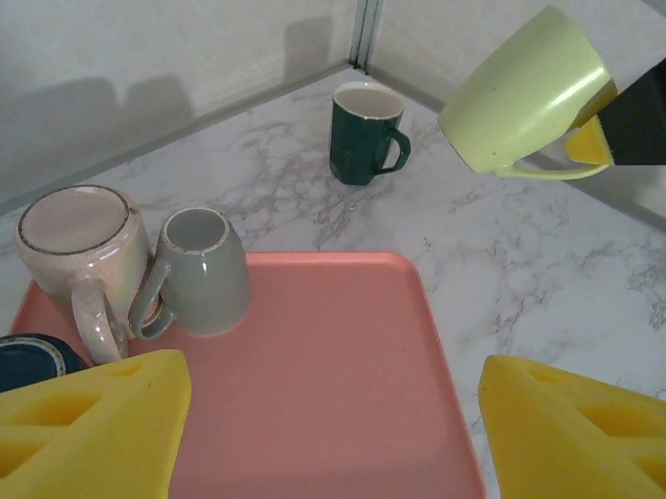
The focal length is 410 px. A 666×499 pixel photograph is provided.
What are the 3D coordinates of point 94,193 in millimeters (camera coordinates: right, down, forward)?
(-184, -42, 314)

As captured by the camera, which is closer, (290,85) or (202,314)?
(202,314)

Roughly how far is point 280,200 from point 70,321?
0.26 meters

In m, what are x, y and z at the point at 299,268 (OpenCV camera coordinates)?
(-0.035, 0.023, 0.439)

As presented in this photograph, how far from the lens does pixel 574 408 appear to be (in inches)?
2.67

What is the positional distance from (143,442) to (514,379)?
0.234 ft

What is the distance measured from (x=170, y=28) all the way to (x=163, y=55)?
0.03 metres

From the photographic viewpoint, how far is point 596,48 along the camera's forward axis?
0.56 m

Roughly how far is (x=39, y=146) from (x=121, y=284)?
272mm

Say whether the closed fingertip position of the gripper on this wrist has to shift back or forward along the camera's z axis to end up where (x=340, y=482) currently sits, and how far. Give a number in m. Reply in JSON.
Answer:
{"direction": "forward", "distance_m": 0.214}

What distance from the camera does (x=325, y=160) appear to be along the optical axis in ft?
1.88

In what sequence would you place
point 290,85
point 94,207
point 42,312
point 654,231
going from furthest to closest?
point 290,85 > point 654,231 > point 42,312 > point 94,207

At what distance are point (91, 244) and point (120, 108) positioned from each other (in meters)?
0.30

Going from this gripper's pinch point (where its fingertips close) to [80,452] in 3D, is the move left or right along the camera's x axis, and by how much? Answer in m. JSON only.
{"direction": "left", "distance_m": 0.037}

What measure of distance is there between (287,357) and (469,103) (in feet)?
0.85

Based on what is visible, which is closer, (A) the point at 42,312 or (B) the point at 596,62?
(B) the point at 596,62

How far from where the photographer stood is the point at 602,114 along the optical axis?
0.26 metres

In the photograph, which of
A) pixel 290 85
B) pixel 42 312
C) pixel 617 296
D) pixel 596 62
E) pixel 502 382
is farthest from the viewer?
pixel 290 85

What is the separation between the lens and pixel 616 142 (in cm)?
25.9

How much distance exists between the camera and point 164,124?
1.884 feet

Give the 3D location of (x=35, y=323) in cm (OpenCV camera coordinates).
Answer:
(-26.4, 6.8, 36.0)

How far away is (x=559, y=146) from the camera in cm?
66.2

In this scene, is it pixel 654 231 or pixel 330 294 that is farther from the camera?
pixel 654 231

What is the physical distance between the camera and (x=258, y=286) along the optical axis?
0.42m

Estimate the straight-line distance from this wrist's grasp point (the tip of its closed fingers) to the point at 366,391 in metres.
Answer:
0.28

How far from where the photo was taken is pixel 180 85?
556mm

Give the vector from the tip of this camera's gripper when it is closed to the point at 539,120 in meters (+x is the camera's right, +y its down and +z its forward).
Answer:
(0.140, -0.116, 0.178)
